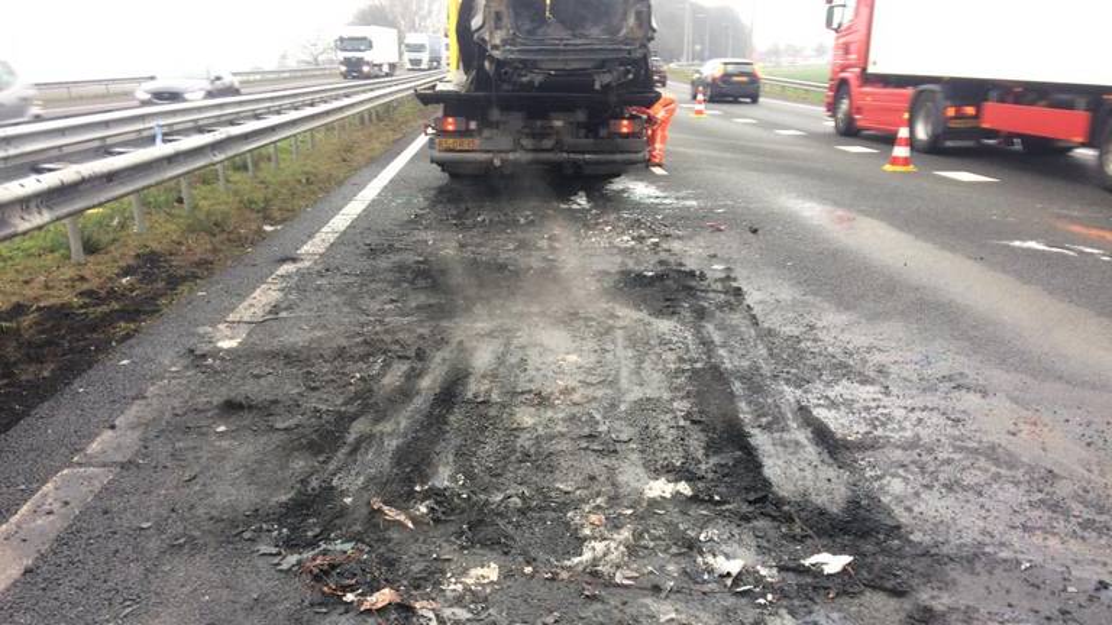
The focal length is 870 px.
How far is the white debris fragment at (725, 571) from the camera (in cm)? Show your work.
Opposite edges: (704, 554), (737, 576)
True size ≈ 12.9 cm
Size in pixels = √((737 - 704)² + (576 - 554)²) = 40 px
Distance = focal length × true size / size in pixels = 870 × 12.9 / 40 = 280.6 cm
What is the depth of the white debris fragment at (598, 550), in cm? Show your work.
Opposite edges: (562, 565), (633, 540)
True size ≈ 24.5 cm
Size in pixels = √((633 - 562)² + (565 - 540)²) = 75 px
Distance = focal length × true size / size in pixels = 870 × 24.5 / 75 = 284.2 cm
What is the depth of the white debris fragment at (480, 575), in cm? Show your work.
Opposite edges: (461, 581), (500, 568)
True size ≈ 12.8 cm
Size in pixels = √((500 - 461)² + (581 - 568)²) = 41 px
Distance = focal length × true size / size in pixels = 870 × 12.8 / 41 = 271.6 cm
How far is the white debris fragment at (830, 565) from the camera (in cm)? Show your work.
Opposite edges: (801, 560), (848, 566)
True size ≈ 15.2 cm
Size in pixels = √((848 - 801)² + (566 - 560)²) = 47 px
Distance = focal length × true size / size in pixels = 870 × 15.2 / 47 = 281.4 cm
